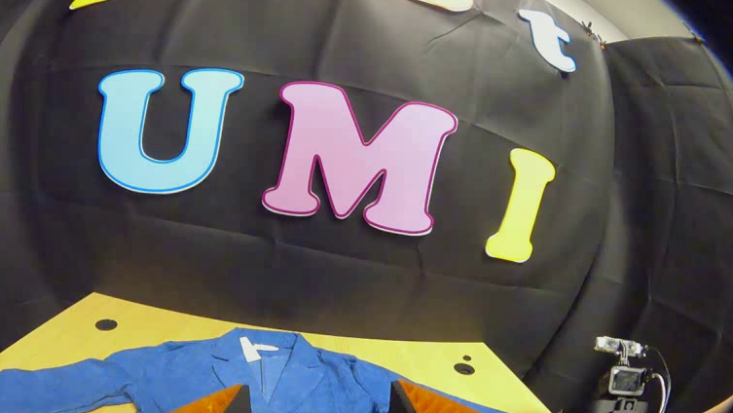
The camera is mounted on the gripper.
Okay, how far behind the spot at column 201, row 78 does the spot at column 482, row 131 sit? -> Around 0.109 metres
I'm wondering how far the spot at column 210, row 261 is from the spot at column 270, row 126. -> Around 0.322 metres
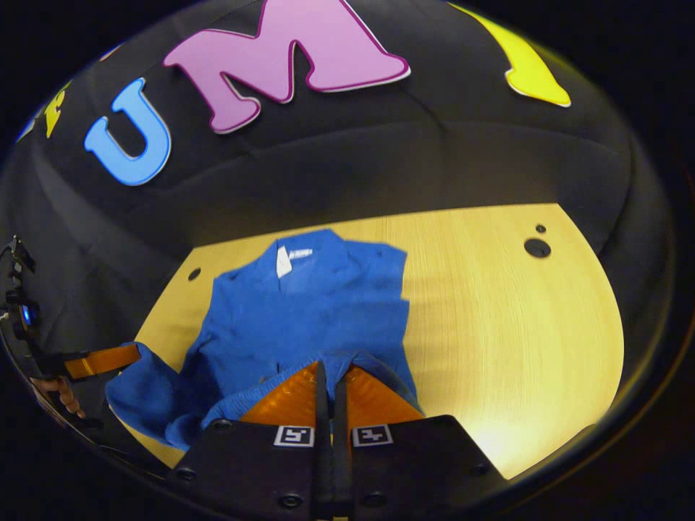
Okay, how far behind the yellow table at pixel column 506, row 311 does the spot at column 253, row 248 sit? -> Around 0.309 metres
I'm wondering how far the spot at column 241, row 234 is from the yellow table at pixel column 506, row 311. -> Around 0.651 metres
